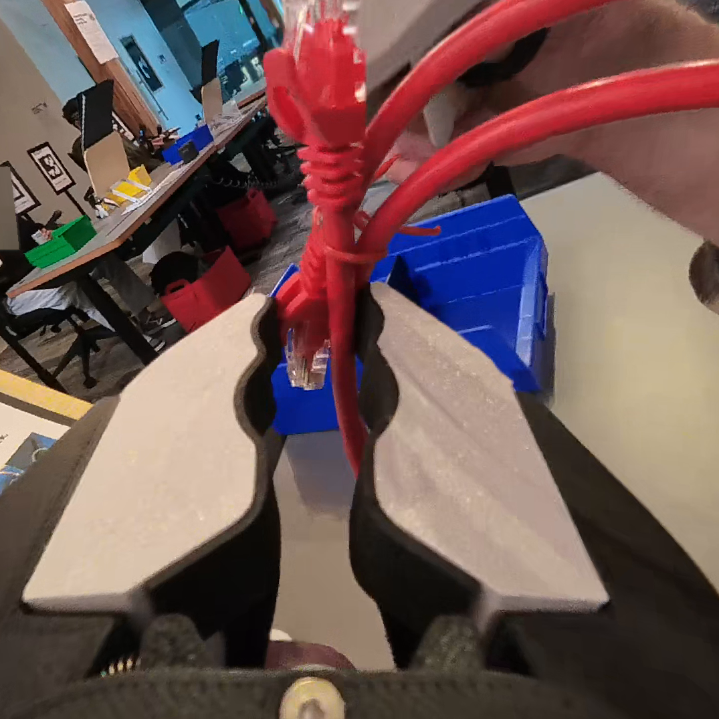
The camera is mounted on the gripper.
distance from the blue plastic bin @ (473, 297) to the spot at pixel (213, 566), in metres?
Roughly 0.582 m.

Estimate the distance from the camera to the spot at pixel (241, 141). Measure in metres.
The spot at pixel (241, 141) sits about 3.488 m away.

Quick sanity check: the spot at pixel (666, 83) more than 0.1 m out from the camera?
No.

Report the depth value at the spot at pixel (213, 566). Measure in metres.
The depth is 0.067 m.

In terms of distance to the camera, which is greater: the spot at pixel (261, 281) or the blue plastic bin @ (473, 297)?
The spot at pixel (261, 281) is the more distant one.

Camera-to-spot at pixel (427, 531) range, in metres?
Estimated at 0.072 m.

